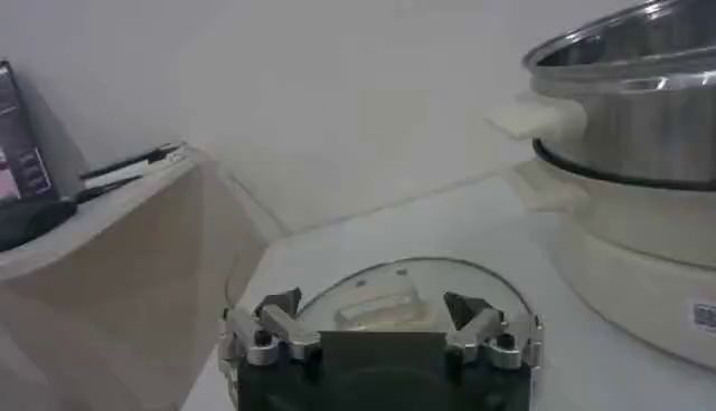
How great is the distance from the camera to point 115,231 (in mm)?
763

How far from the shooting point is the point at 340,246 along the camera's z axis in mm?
614

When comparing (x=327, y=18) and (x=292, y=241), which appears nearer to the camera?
(x=327, y=18)

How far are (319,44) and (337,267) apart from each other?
358 millimetres

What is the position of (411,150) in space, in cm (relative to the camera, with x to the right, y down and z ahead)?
(9.7, -9.8, 64.7)

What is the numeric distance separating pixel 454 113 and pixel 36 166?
0.740m

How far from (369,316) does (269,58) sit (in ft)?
1.502

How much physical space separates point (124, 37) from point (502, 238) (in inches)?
26.89

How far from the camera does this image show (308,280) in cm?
55.7

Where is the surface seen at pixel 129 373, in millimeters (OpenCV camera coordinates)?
(-574, 425, 929)

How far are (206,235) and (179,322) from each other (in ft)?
0.822

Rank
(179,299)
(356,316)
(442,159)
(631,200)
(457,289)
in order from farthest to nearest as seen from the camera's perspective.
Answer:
1. (179,299)
2. (442,159)
3. (457,289)
4. (356,316)
5. (631,200)

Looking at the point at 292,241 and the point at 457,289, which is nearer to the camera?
the point at 457,289

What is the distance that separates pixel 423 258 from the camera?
19.59 inches

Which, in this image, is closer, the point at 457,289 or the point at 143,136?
the point at 457,289

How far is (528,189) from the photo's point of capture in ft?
0.982

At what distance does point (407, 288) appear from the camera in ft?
1.190

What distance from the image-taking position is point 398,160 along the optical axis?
0.656m

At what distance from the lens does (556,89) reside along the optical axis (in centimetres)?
25.4

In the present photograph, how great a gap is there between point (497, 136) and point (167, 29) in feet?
1.905

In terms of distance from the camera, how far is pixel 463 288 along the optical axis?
1.380 feet

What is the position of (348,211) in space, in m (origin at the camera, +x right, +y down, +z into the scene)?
(-0.013, 0.010, 0.701)

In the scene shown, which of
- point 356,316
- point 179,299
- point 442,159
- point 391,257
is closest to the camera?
point 356,316
